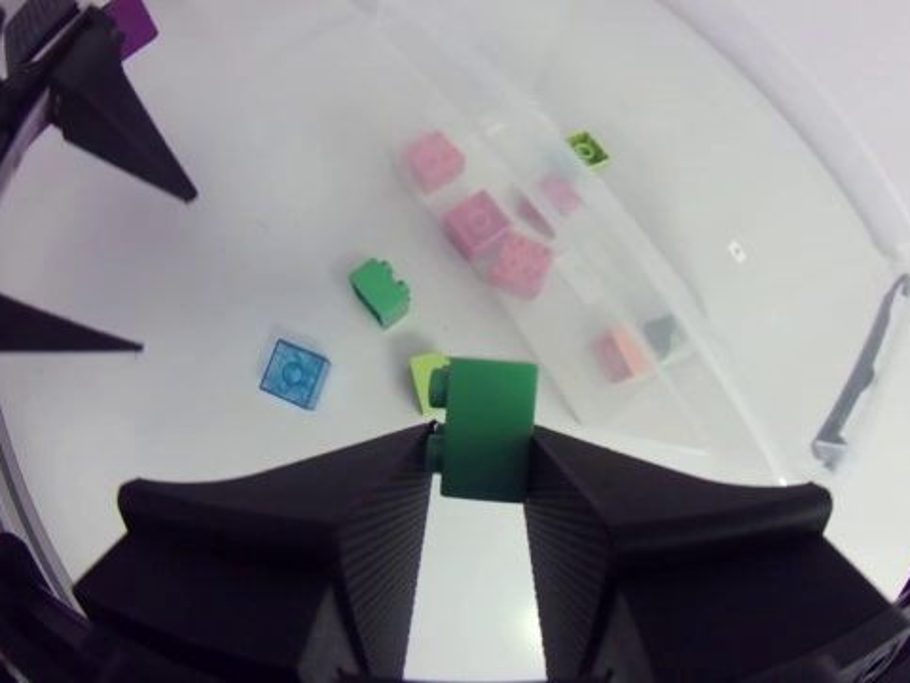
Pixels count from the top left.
the dark green brick at pixel (488, 427) broader than 0.3 in
Answer:
Yes
